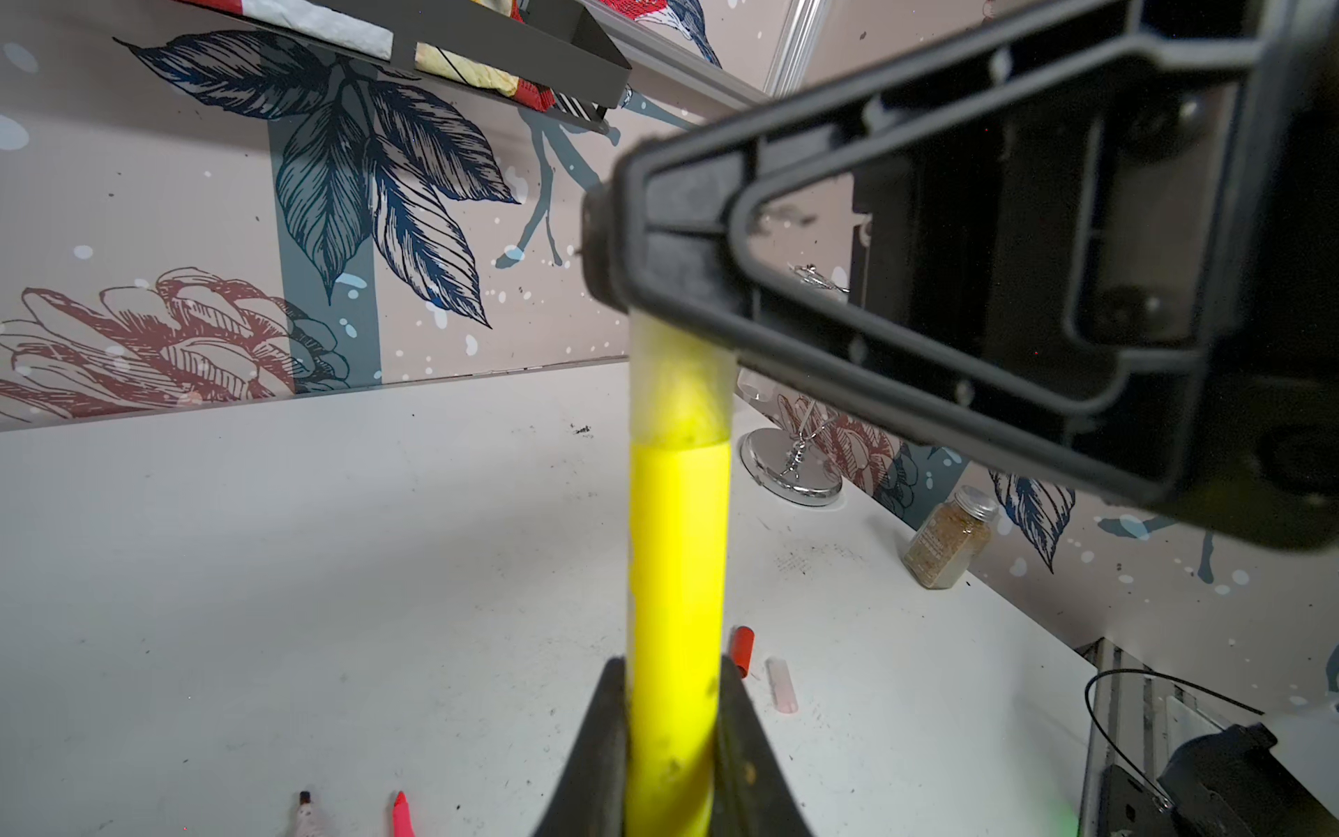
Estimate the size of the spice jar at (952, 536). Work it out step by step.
Actual span ≈ 12.0 cm
Edges: (918, 580), (985, 494)
Span in the image = sqrt((985 - 918)^2 + (580 - 494)^2) = 109 px
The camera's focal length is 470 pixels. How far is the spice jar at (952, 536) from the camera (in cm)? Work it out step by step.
Distance from the camera = focal length * actual span / span in the image = 470 * 12.0 / 109 = 51.7 cm
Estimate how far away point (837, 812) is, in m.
0.327
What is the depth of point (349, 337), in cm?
54.7
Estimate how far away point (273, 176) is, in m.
0.441
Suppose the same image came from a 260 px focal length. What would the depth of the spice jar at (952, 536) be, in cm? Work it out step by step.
Distance from the camera = focal length * actual span / span in the image = 260 * 12.0 / 109 = 28.6 cm
